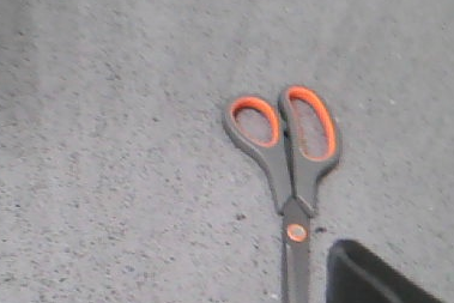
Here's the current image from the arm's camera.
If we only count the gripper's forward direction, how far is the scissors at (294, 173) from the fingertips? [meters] 0.241
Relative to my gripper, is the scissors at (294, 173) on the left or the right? right
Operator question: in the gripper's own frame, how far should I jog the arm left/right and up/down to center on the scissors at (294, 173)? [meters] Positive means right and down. 0.089, 0.090
